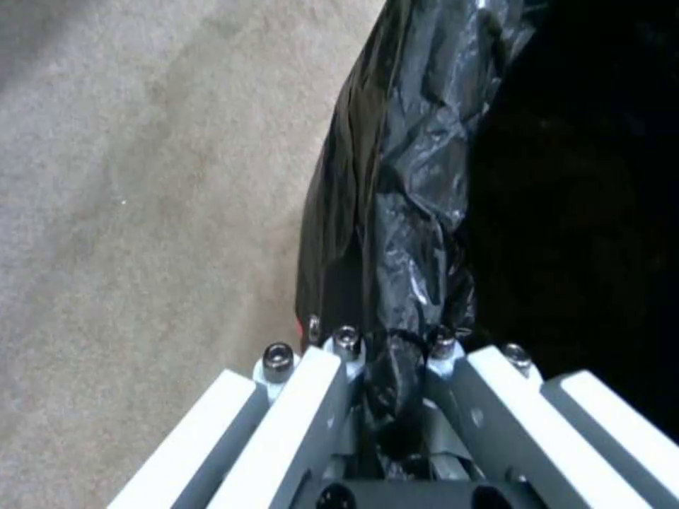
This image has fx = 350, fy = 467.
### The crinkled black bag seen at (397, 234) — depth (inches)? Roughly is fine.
4 inches

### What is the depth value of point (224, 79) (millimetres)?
500 millimetres

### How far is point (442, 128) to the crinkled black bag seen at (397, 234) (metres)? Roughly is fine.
0.03 metres

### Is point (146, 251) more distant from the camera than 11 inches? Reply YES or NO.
YES

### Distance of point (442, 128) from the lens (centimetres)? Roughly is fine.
11 centimetres

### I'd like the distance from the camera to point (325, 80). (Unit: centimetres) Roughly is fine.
57 centimetres

